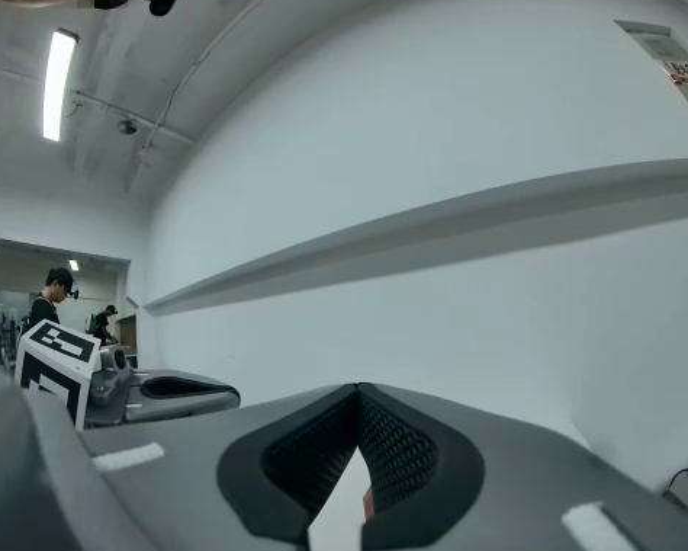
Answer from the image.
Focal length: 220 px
the point at (531, 205) range from camera ... 0.54 meters.
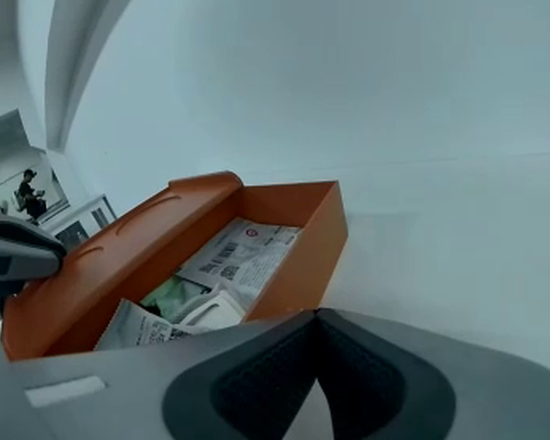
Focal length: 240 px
the point at (127, 197) range from camera ... 1.32 meters.
